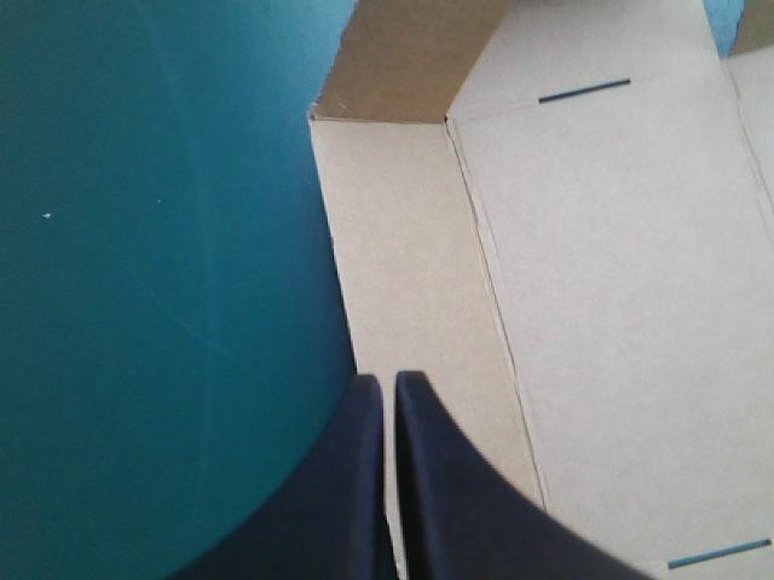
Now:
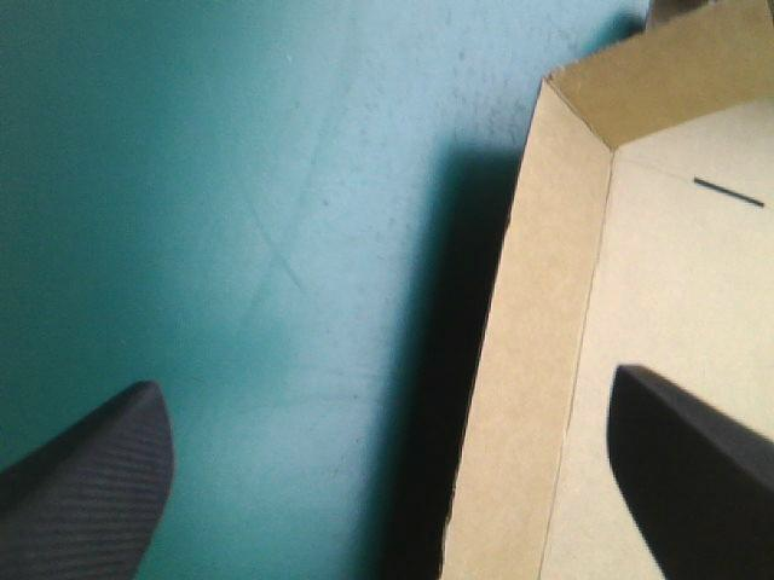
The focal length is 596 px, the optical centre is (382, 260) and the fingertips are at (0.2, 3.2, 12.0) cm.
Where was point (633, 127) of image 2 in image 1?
[434, 99]
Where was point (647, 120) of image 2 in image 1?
[436, 89]
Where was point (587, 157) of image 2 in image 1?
[409, 146]
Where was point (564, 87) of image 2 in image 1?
[332, 113]
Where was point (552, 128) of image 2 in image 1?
[345, 148]
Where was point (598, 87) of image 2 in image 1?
[358, 97]
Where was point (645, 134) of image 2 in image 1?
[454, 96]
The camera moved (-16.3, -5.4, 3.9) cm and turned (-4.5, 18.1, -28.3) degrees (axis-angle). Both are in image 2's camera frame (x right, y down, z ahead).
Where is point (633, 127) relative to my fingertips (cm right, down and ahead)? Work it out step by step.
Match in image 1: (434, 99)
Lens distortion: small
Corrected for the turn = (434, 99) rotated by (4.5, -18.1, 28.3) degrees = (335, 48)
Shift in x = 335 − 633 = -298 px
Pixels from centre = 335 − 382 = -47 px
Depth = (focal length × move right − pixels from centre × move ahead) ÷ shift = (596 × (-16.3) − (-47) × 3.9) ÷ (-298) = (-9714.8 − (-183.3)) ÷ (-298) = -9531.5 ÷ (-298) = 32.0 cm
Right of the camera ≈ 13.3 cm
Down from the camera ≈ -7.1 cm
From the fingertips = (right, down, depth) − fingertips = (13.3, -7.1, 32.0) − (0.2, 3.2, 12.0) = (13.1, -10.3, 20.0) cm
Between the fingers? no
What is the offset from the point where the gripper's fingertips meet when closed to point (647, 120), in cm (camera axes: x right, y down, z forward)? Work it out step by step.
Match in image 1: (436, 89)
Lens distortion: small
Corrected for the turn = (436, 89) rotated by (4.5, -18.1, 28.3) degrees = (342, 40)
Shift in x = 342 − 647 = -305 px
Pixels from centre = 342 − 382 = -40 px
Depth = (focal length × move right − pixels from centre × move ahead) ÷ shift = (596 × (-16.3) − (-40) × 3.9) ÷ (-305) = (-9714.8 − (-156)) ÷ (-305) = -9558.8 ÷ (-305) = 31.3 cm
Right of the camera = (x − centre x) × depth ÷ focal length = (647 − 382) × 31.3 ÷ 596 = 13.9 cm
Down from the camera = (y − centre y) × depth ÷ focal length = (120 − 260) × 31.3 ÷ 596 = -7.4 cm
From the fingertips = (right, down, depth) − fingertips = (13.9, -7.4, 31.3) − (0.2, 3.2, 12.0) = (13.7, -10.6, 19.3) cm
Between the fingers? no
